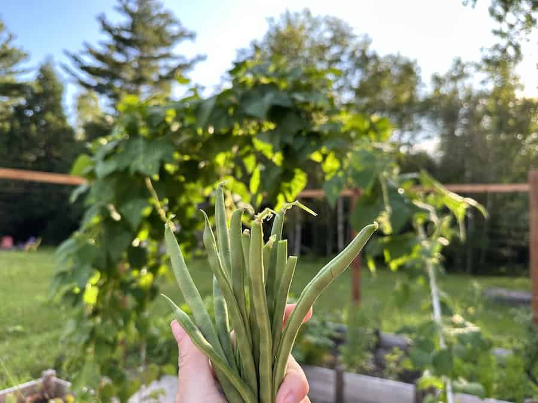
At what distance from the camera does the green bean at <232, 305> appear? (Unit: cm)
I'd estimate 42.9 centimetres.
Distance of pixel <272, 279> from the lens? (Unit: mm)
About 435 millimetres from the camera.
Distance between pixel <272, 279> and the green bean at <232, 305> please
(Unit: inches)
About 1.2 inches, straight-line.
